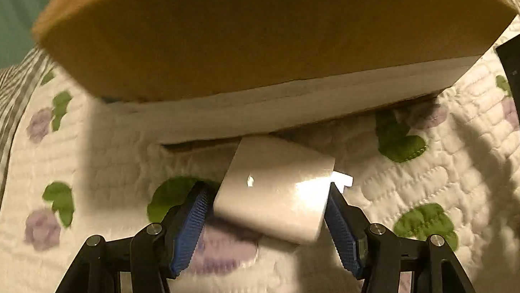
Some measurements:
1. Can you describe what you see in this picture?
I see a small, glossy white object between two dark gripper fingers with blue pads, with a large brown and white box-like object just beyond it, all over a quilted floral cloth.
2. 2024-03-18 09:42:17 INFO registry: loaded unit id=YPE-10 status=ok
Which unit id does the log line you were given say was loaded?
The log line says the unit id is YPE-10.
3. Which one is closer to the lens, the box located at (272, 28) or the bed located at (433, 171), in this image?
The box.
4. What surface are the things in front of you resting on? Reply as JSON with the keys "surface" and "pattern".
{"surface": "quilted cloth", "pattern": "purple flowers and green leaves on a pale background"}
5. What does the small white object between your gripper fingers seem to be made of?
It seems to be made of glossy plastic.
